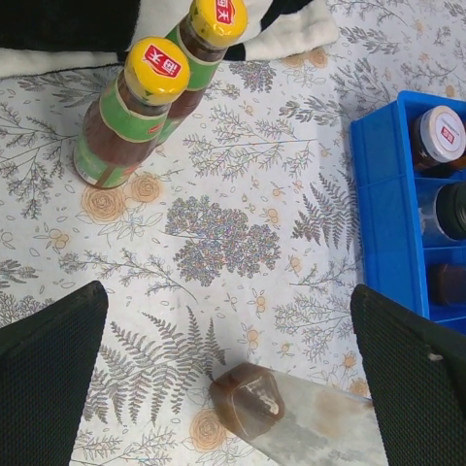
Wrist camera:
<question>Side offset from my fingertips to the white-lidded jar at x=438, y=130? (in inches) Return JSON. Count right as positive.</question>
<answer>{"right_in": 8.6}</answer>
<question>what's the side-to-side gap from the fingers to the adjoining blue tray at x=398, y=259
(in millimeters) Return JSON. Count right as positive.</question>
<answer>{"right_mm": 180}</answer>
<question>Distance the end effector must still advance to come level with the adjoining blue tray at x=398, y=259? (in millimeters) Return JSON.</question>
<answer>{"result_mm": 193}</answer>
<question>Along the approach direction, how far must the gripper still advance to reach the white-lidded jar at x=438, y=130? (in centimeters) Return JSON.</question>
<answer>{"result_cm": 29.1}</answer>
